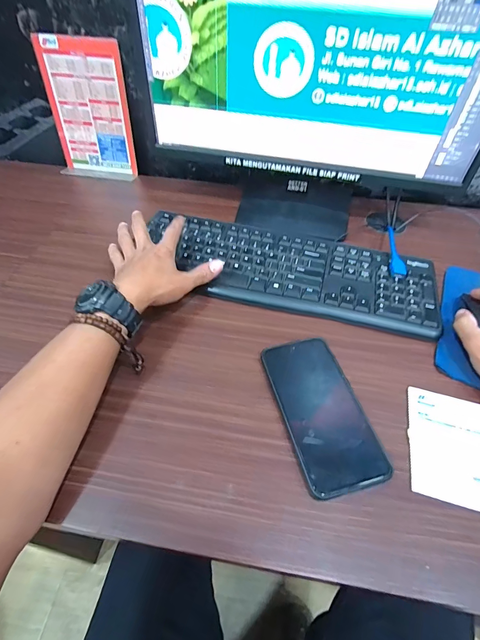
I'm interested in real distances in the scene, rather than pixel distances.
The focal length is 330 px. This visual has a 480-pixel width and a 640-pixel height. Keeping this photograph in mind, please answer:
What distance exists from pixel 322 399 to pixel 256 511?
0.122 m

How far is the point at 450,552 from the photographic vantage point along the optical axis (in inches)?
10.61

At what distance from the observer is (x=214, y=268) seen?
424 millimetres

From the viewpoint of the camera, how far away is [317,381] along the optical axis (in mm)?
352

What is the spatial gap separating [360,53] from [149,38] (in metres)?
0.283

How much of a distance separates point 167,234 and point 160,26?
279 mm

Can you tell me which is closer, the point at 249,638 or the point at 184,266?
the point at 184,266

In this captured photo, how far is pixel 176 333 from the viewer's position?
40.3 centimetres

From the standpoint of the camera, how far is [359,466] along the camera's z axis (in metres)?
0.299

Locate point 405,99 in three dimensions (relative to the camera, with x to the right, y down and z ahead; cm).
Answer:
(21.9, -29.2, 43.7)

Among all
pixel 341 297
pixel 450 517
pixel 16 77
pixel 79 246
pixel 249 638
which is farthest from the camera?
pixel 249 638

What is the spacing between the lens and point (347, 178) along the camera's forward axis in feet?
1.700

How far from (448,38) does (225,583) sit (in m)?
1.132

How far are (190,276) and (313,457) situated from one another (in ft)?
0.803

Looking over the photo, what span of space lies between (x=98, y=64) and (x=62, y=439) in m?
0.619

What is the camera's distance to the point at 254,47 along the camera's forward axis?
1.424ft

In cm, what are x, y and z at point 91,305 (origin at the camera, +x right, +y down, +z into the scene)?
(-14.2, -1.4, 31.5)

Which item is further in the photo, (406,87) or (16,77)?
(16,77)

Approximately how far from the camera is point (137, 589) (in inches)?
17.85

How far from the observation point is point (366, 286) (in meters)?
0.443

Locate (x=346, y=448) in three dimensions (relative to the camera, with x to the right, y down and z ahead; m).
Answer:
(0.099, 0.120, 0.308)

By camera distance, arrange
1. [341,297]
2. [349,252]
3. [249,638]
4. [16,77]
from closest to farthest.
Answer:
[341,297] < [349,252] < [16,77] < [249,638]

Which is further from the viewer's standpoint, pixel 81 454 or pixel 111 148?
pixel 111 148
